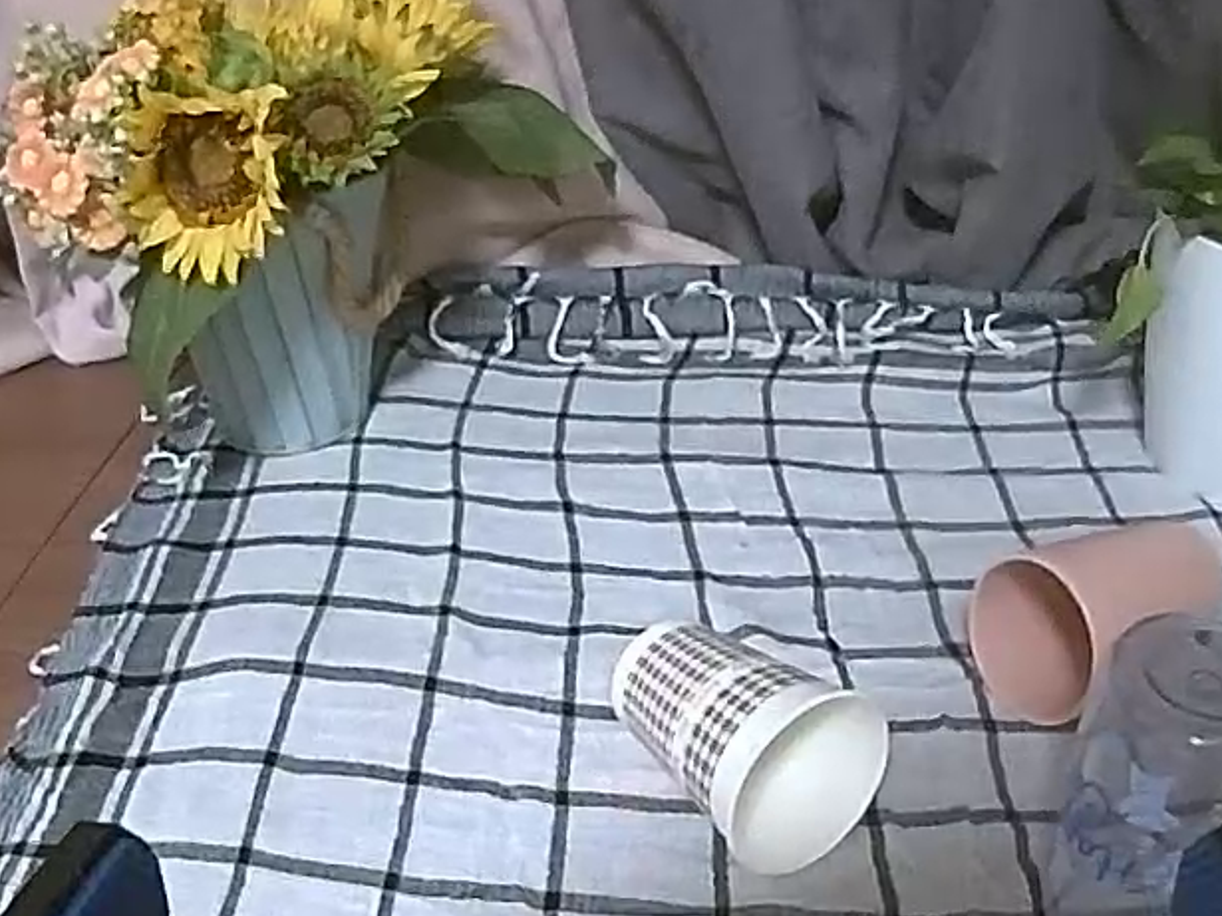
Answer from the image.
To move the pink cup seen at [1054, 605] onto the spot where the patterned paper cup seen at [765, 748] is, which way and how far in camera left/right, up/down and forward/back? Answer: Left: 5.3 in, down: 1.5 in, back: 4.1 in.
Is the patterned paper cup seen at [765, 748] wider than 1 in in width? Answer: Yes.
